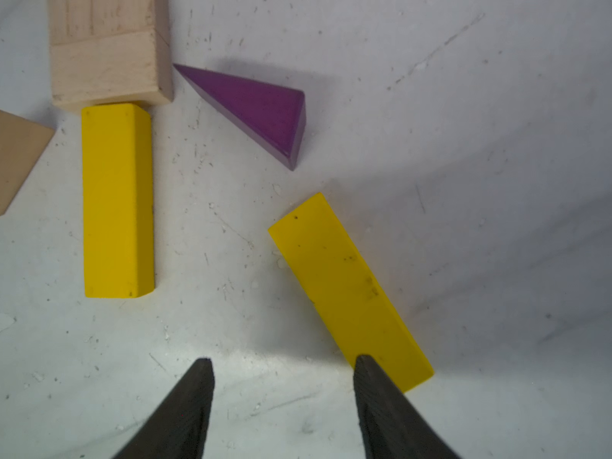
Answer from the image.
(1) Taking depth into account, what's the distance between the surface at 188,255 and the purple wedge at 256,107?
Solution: About 8 centimeters
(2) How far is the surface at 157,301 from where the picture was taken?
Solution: About 14 centimeters
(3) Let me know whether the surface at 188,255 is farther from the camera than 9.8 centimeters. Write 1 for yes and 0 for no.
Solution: 1
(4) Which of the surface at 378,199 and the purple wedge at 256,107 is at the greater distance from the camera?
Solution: The surface at 378,199
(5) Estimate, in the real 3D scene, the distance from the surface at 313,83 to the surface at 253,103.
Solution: About 4 centimeters
